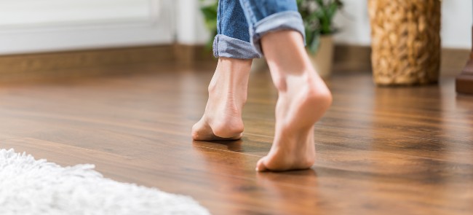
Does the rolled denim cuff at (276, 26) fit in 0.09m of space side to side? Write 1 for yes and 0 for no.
0
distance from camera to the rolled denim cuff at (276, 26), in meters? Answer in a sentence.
The photo places the rolled denim cuff at (276, 26) at a depth of 2.40m.
